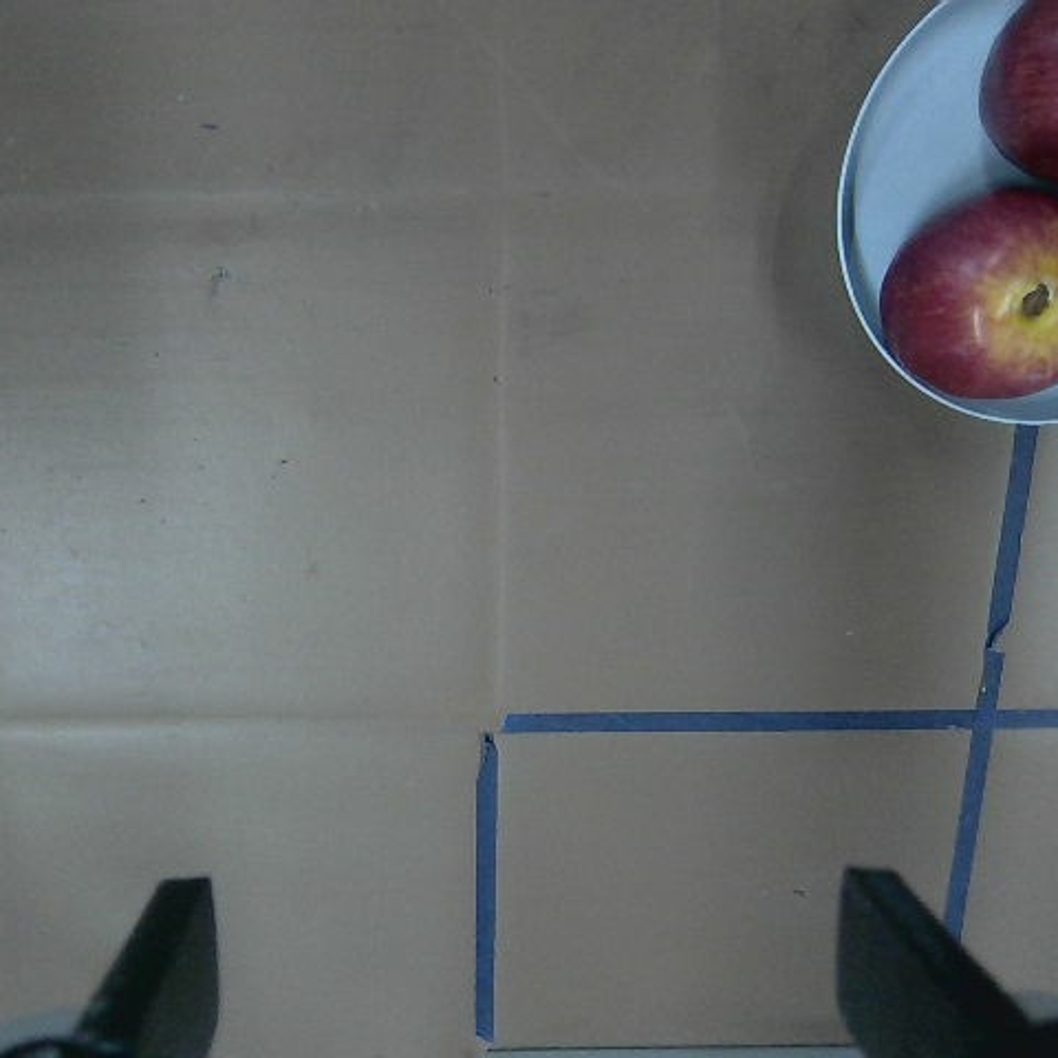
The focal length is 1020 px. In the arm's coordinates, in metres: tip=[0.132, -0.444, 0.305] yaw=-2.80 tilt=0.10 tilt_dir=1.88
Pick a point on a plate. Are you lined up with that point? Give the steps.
Plate: at (922, 155)
Spot straight below the gripper: (478, 522)
Error right in the image ≈ 0.183 m
Error up in the image ≈ 0.150 m
Image right, in the arm's axes = (cos(yaw), sin(yaw)) = (cos(-2.80), sin(-2.80)) = (-0.942, -0.335)
Image up, in the arm's axes = (-sin(yaw), cos(yaw)) = (0.335, -0.942)
Move = error right × image right + error up × image up = 0.183 × (-0.942, -0.335) + 0.150 × (0.335, -0.942) = (-0.122, -0.203) m
Target = tip + move = (0.132, -0.444) + (-0.122, -0.203) = (0.010, -0.647) m
Length of the move = √((-0.122)² + (-0.203)²) = 0.237 m
Lined up (within 0.02 m)? 0.237 ≥ 0.02, so no
